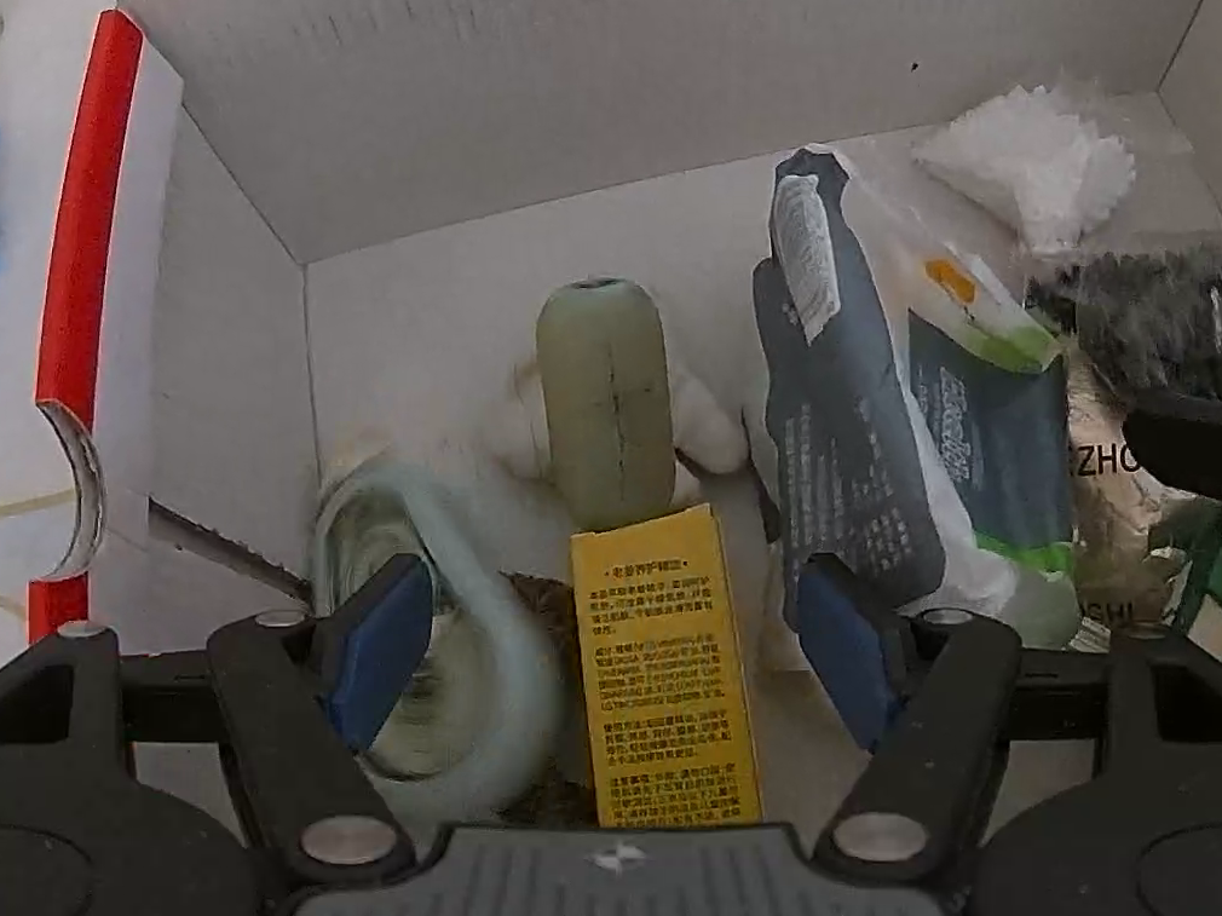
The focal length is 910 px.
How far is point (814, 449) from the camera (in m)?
0.153
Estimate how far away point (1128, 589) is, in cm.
16.0
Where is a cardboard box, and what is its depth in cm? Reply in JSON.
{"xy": [669, 726], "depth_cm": 16.1}
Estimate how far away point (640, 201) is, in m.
0.249
